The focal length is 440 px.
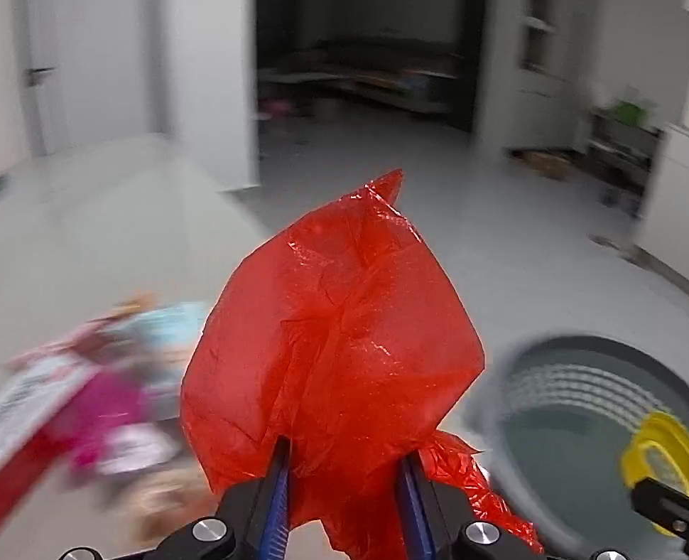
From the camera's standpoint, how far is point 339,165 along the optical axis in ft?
10.11

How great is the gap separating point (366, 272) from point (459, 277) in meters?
1.82

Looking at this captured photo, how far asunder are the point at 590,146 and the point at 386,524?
4283 mm

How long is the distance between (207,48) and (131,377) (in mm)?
2227

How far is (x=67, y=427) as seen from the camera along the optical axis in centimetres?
21.5

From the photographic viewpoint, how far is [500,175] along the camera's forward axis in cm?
315.1

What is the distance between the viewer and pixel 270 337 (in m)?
0.11

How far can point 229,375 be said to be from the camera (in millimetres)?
118

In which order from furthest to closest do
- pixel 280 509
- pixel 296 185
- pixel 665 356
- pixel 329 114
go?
pixel 329 114, pixel 296 185, pixel 665 356, pixel 280 509

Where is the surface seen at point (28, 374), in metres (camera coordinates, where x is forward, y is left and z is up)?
(0.237, 0.218, -0.056)

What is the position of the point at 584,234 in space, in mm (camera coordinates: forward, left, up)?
(2384, -1461, 322)

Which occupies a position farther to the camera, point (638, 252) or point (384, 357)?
point (638, 252)

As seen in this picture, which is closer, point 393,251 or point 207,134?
point 393,251

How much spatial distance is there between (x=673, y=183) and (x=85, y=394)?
8.348 feet

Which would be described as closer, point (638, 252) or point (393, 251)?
point (393, 251)

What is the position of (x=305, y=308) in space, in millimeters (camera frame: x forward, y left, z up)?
(109, 10, -7)

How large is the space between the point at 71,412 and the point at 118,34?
247.3 centimetres

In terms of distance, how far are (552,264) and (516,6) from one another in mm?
2251

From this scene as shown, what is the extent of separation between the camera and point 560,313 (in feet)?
5.46

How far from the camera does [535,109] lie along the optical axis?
10.870 ft

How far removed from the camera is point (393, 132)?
4.04 metres

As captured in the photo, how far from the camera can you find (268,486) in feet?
0.28

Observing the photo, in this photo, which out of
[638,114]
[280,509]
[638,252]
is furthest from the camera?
[638,114]
